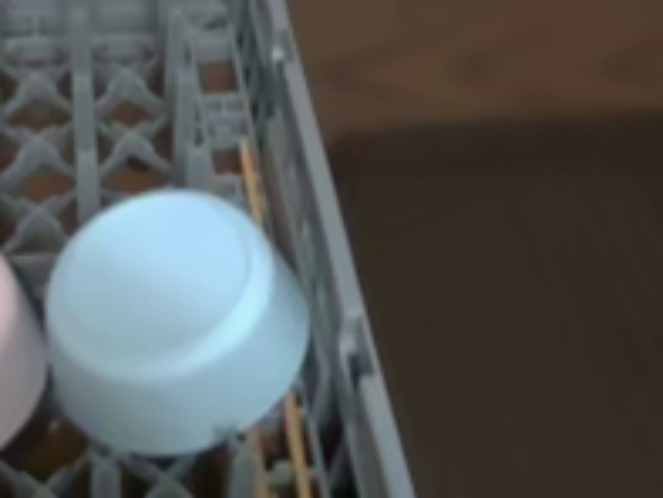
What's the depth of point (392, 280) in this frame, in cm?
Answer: 60.1 cm.
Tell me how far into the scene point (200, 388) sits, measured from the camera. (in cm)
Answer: 44.5 cm.
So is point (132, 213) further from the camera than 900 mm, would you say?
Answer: No.
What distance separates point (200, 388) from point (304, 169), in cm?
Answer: 13.0 cm.
